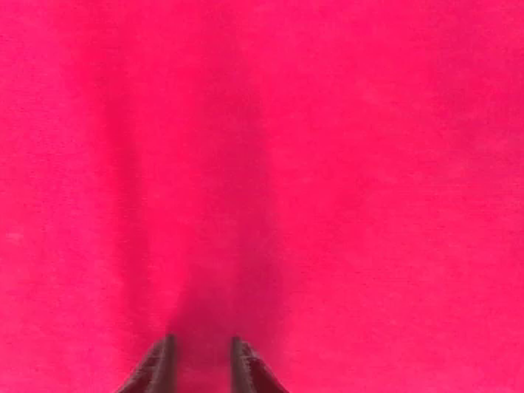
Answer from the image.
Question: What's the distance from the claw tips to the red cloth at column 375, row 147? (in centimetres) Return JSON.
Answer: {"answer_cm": 6.6}

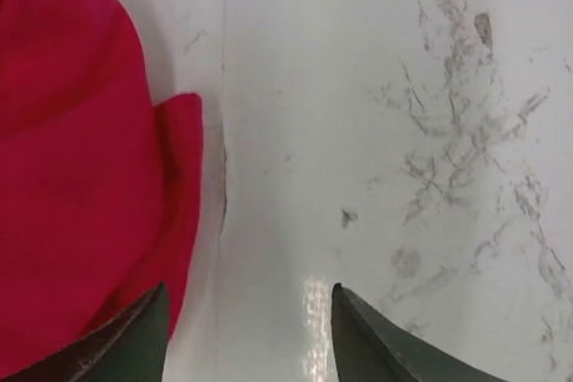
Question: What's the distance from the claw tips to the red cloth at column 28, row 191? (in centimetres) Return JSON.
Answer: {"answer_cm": 8.3}

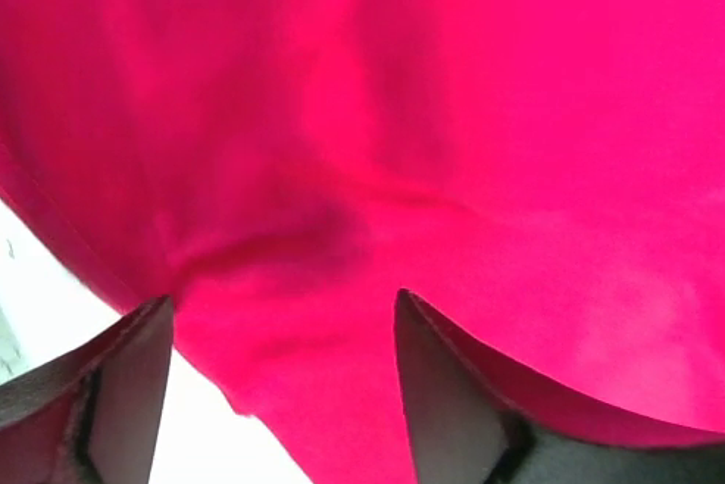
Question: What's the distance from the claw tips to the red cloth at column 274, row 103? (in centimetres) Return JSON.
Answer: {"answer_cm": 5.1}

